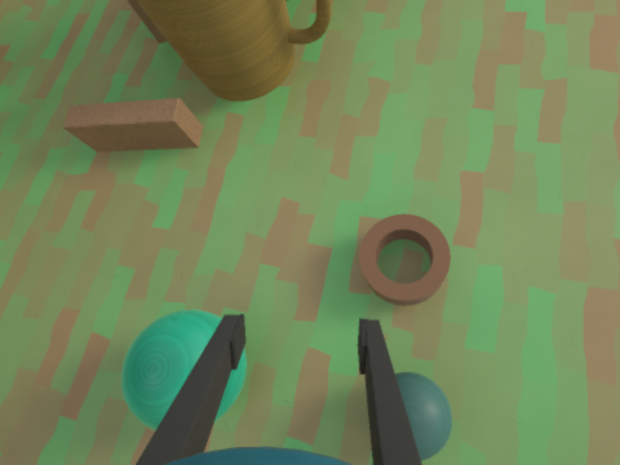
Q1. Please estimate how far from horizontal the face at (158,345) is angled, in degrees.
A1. 21

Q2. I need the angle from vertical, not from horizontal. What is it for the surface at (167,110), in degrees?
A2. 90

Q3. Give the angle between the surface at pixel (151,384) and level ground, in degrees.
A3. 11

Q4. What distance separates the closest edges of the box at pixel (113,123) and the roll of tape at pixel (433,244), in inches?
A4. 6

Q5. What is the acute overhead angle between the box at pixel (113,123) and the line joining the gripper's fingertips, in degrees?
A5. 1

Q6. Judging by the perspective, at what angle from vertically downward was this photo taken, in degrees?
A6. 23

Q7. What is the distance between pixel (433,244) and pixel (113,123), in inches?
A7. 9

